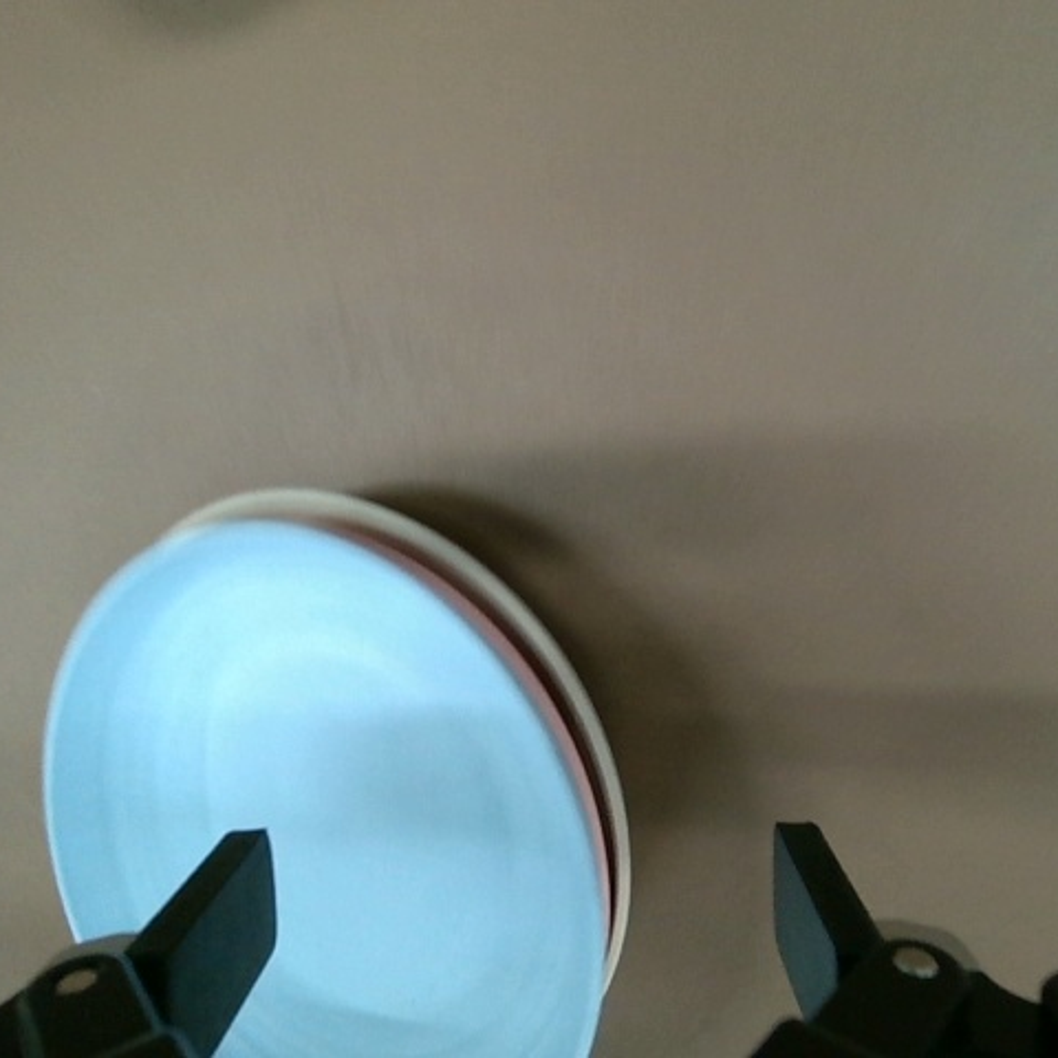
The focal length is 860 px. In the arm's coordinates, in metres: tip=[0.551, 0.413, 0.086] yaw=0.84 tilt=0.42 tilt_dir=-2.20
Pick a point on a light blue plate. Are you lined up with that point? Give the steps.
Light blue plate: pixel (258, 673)
Spot straight below the gripper: (651, 709)
Error right in the picture: about -0.119 m
Error up in the picture: about 0.002 m
Picture right, in the arm's axes = (cos(yaw), sin(yaw)) = (cos(0.84), sin(0.84)) = (0.667, 0.745)
Picture up, in the arm's axes = (-sin(yaw), cos(yaw)) = (-0.745, 0.667)
Move = error right * picture right + error up * picture up = -0.119 * (0.667, 0.745) + 0.002 * (-0.745, 0.667) = (-0.081, -0.087) m
Target = tip + move = (0.551, 0.413) + (-0.081, -0.087) = (0.470, 0.326) m
Length of the move = sqrt((-0.081)^2 + (-0.087)^2) = 0.119 m
Lined up (within 0.02 m)? 0.119 >= 0.02, so no
